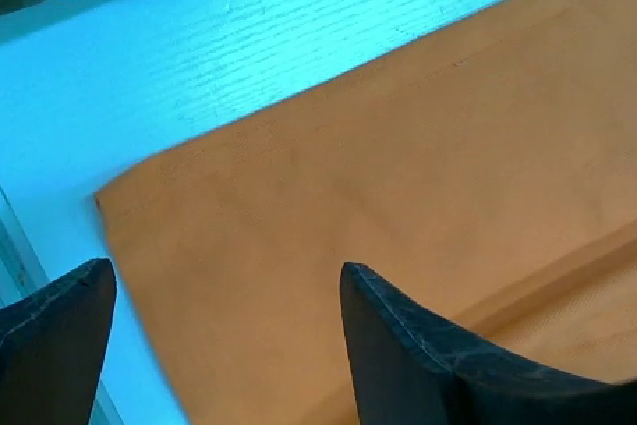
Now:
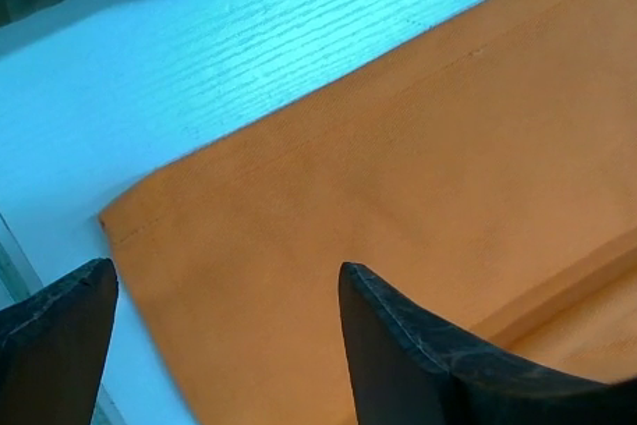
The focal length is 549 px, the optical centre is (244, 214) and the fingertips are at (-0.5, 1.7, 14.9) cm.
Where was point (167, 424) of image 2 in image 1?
[148, 399]
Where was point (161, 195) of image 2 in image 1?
[155, 179]
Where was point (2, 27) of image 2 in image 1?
[14, 11]
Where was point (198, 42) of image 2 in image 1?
[198, 37]
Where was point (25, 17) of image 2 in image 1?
[37, 3]
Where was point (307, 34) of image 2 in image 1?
[301, 36]
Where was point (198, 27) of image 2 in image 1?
[199, 23]
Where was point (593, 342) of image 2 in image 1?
[554, 342]
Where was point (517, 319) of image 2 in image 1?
[487, 317]
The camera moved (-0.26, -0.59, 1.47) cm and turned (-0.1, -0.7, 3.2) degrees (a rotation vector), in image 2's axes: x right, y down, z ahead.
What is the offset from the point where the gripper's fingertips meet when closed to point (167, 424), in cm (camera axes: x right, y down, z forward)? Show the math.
In image 1: (148, 399)
Lens distortion: small
With the camera's turn undone = (148, 399) rotated by (0.1, 0.7, -3.2) degrees = (165, 402)
Shift in y = 402 - 424 = -22 px
Pixels from centre = 402 - 214 = 188 px
Depth = (focal length * move down - pixels from centre * move ahead) / shift = (549 * (-0.59) - 188 * 1.47) / (-22) = (-323.91 - 276.36) / (-22) = -600.27 / (-22) = 27.3 cm
Right of the camera = (x - centre x) * depth / focal length = (167 - 244) * 27.3 / 549 = -3.8 cm
Down from the camera = (y - centre y) * depth / focal length = (424 - 214) * 27.3 / 549 = 10.4 cm
From the fingertips = (right, down, depth) - fingertips = (-3.8, 10.4, 27.3) - (-0.5, 1.7, 14.9) = (-3.3, 8.7, 12.4) cm
Is that point where the fingertips would close? no
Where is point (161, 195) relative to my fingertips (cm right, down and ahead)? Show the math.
In image 1: (155, 179)
Lens distortion: small, but the shift is too small to rely on once the turn is undone
Depth: about 25.3 cm
Right of the camera = (x - centre x) * depth / focal length = (161 - 244) * 25.3 / 549 = -3.8 cm
Down from the camera = (y - centre y) * depth / focal length = (195 - 214) * 25.3 / 549 = -0.9 cm
From the fingertips = (right, down, depth) - fingertips = (-3.8, -0.9, 25.3) - (-0.5, 1.7, 14.9) = (-3.3, -2.6, 10.4) cm
Is that point where the fingertips would close? no
